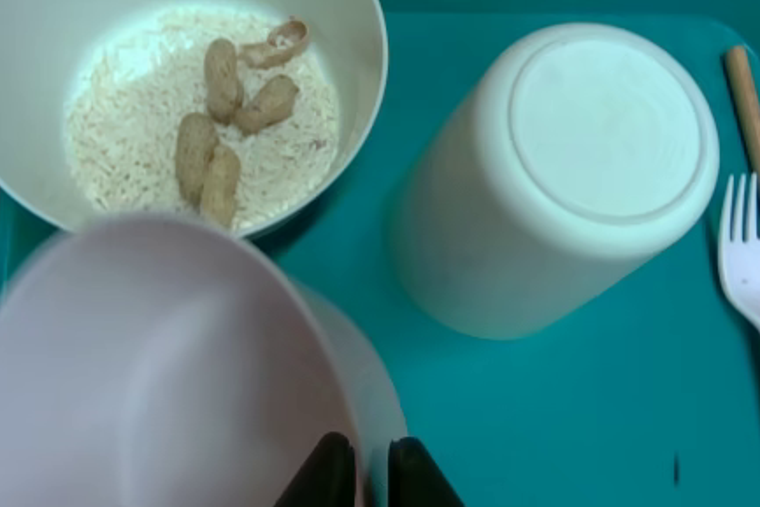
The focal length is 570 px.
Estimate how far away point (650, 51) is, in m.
0.128
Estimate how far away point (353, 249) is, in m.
0.201
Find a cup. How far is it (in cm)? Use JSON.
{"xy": [560, 181], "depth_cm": 12.1}
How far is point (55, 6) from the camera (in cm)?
18.5
